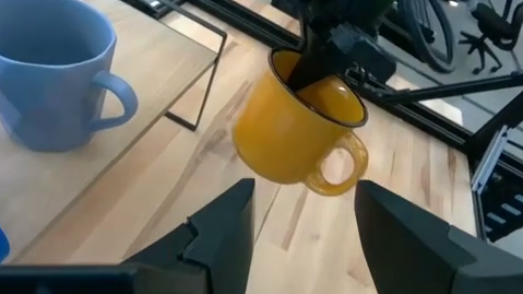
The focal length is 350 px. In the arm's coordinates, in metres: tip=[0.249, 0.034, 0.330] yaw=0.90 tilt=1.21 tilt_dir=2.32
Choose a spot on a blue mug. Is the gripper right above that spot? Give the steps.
Blue mug: at (43, 37)
Spot straight below the gripper: below the image
Error right in the image: about -0.162 m
Error up in the image: about 0.179 m
Image right, in the arm's axes = (cos(yaw), sin(yaw)) = (cos(0.90), sin(0.90)) = (0.622, 0.783)
Image up, in the arm's axes = (-sin(yaw), cos(yaw)) = (-0.783, 0.622)
Move = error right * image right + error up * image up = -0.162 * (0.622, 0.783) + 0.179 * (-0.783, 0.622) = (-0.241, -0.016) m
New position = tip + move = (0.249, 0.034) + (-0.241, -0.016) = (0.008, 0.018) m
Distance to move = sqrt((-0.241)^2 + (-0.016)^2) = 0.242 m
Lined up (within 0.02 m)? 0.242 >= 0.02, so no
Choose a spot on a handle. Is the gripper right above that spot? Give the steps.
Handle: at (313, 183)
Spot straight below the gripper: below the image
Error right in the image: about 0.098 m
Error up in the image: about 0.165 m
Image right, in the arm's axes = (cos(yaw), sin(yaw)) = (cos(0.90), sin(0.90)) = (0.622, 0.783)
Image up, in the arm's axes = (-sin(yaw), cos(yaw)) = (-0.783, 0.622)
Move = error right * image right + error up * image up = 0.098 * (0.622, 0.783) + 0.165 * (-0.783, 0.622) = (-0.068, 0.179) m
New position = tip + move = (0.249, 0.034) + (-0.068, 0.179) = (0.181, 0.213) m
Distance to move = sqrt((-0.068)^2 + 0.179^2) = 0.191 m
Lined up (within 0.02 m)? 0.191 >= 0.02, so no
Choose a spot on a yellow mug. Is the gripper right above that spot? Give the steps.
Yellow mug: at (292, 125)
Spot straight below the gripper: below the image
Error right in the image: about 0.047 m
Error up in the image: about 0.170 m
Image right, in the arm's axes = (cos(yaw), sin(yaw)) = (cos(0.90), sin(0.90)) = (0.622, 0.783)
Image up, in the arm's axes = (-sin(yaw), cos(yaw)) = (-0.783, 0.622)
Move = error right * image right + error up * image up = 0.047 * (0.622, 0.783) + 0.170 * (-0.783, 0.622) = (-0.104, 0.143) m
New position = tip + move = (0.249, 0.034) + (-0.104, 0.143) = (0.145, 0.177) m
Distance to move = sqrt((-0.104)^2 + 0.143^2) = 0.177 m
Lined up (within 0.02 m)? 0.177 >= 0.02, so no
